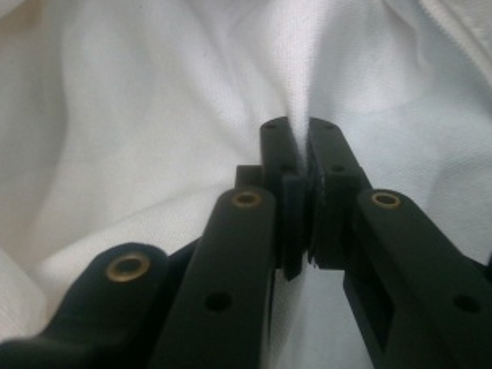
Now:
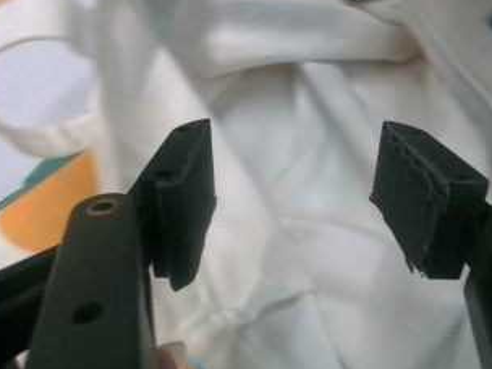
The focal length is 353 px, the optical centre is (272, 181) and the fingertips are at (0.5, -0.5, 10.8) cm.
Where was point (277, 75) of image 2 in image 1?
[17, 33]
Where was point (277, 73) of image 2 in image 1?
[18, 30]
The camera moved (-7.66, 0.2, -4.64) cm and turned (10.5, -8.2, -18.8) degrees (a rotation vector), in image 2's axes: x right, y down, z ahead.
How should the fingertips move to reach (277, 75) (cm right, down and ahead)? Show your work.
Match in image 1: (17, 33)
Lens distortion: small
With the camera's turn undone = (17, 33) rotated by (-10.5, 8.2, 18.8) degrees = (142, 56)
Disparity in x = 142 − 277 = -135 px
Pixels from centre = 142 − 272 = -130 px
Depth = (focal length × move right − pixels from centre × move ahead) ÷ disparity = (353 × (-7.66) − (-130) × (-4.64)) ÷ (-135) = (-2703.98 − 603.2) ÷ (-135) = -3307.18 ÷ (-135) = 24.5 cm
Right of the camera = (x − centre x) × depth ÷ focal length = (277 − 272) × 24.5 ÷ 353 = 0.3 cm
Down from the camera = (y − centre y) × depth ÷ focal length = (75 − 181) × 24.5 ÷ 353 = -7.4 cm
Offset = (right, down, depth) − fingertips = (0.3, -7.4, 24.5) − (0.5, -0.5, 10.8) = (-0.2, -6.9, 13.7) cm
Between the fingers? no
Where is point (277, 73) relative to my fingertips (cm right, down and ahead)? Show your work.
Match in image 1: (18, 30)
Lens distortion: small
With the camera's turn undone = (18, 30) rotated by (-10.5, 8.2, 18.8) degrees = (144, 54)
Disparity in x = 144 − 277 = -133 px
Pixels from centre = 144 − 272 = -128 px
Depth = (focal length × move right − pixels from centre × move ahead) ÷ disparity = (353 × (-7.66) − (-128) × (-4.64)) ÷ (-133) = (-2703.98 − 593.92) ÷ (-133) = -3297.9 ÷ (-133) = 24.8 cm
Right of the camera = (x − centre x) × depth ÷ focal length = (277 − 272) × 24.8 ÷ 353 = 0.4 cm
Down from the camera = (y − centre y) × depth ÷ focal length = (73 − 181) × 24.8 ÷ 353 = -7.6 cm
Offset = (right, down, depth) − fingertips = (0.4, -7.6, 24.8) − (0.5, -0.5, 10.8) = (-0.1, -7.1, 14.0) cm
Between the fingers? no
